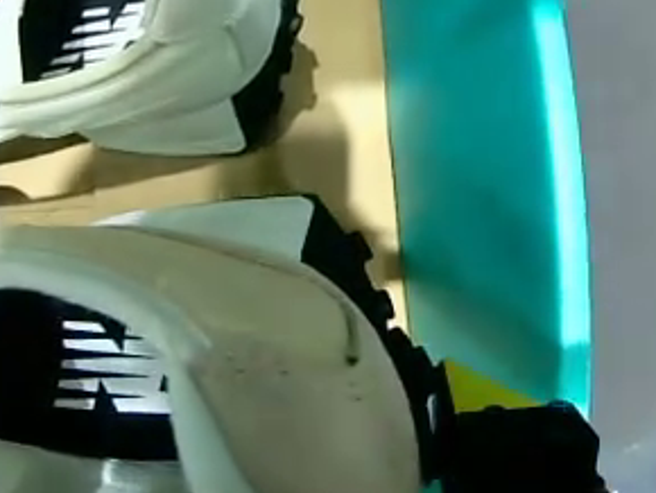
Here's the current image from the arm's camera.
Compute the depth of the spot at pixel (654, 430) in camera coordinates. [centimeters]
Roughly 27.7 centimeters from the viewpoint.

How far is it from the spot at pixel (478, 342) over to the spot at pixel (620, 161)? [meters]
I get 0.180 meters.

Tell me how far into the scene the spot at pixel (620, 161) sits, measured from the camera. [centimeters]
I'd estimate 24.8 centimeters.

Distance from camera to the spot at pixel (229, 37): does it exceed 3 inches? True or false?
True.

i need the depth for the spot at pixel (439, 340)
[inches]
It's about 7.4 inches away.

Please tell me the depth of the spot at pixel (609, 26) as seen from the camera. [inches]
Maybe 9.3 inches.

